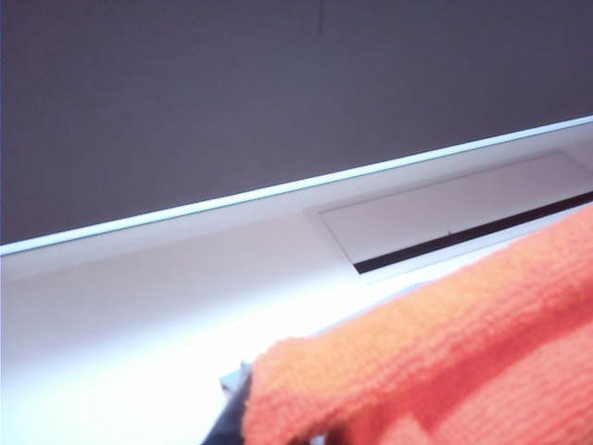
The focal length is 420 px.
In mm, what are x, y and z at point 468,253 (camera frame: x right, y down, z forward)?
(170, 31, 439)

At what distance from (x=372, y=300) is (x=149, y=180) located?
23.4 centimetres

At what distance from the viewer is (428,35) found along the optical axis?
412 mm

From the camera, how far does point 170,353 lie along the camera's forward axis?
1.100 feet

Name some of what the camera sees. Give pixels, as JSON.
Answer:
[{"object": "cloth", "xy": [445, 352]}]

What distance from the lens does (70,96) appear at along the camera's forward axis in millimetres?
314

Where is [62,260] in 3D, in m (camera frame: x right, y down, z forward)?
(-0.227, 0.034, 0.398)

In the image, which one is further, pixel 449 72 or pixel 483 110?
pixel 483 110

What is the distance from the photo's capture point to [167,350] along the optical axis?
0.337 meters

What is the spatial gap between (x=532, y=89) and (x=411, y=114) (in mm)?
182

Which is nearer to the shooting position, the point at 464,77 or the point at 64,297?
the point at 64,297

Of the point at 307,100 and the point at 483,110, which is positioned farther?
the point at 483,110

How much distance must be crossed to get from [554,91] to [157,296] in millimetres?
550

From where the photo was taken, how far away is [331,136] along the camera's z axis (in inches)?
17.65

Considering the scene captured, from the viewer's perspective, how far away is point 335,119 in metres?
0.435

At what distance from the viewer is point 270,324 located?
0.361 meters

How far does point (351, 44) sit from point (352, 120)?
0.272ft

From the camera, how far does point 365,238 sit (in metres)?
0.444
